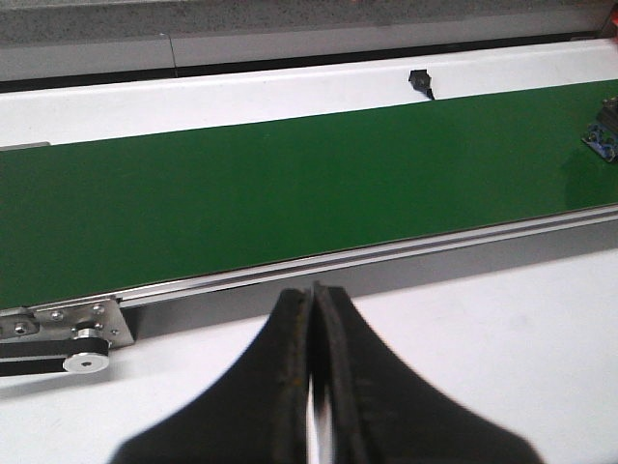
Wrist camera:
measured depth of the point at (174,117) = 526 mm
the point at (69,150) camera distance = 389 mm
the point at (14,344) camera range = 297 mm
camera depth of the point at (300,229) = 347 mm
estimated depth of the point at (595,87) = 472 mm
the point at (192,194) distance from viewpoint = 365 mm
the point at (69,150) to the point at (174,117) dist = 154 mm
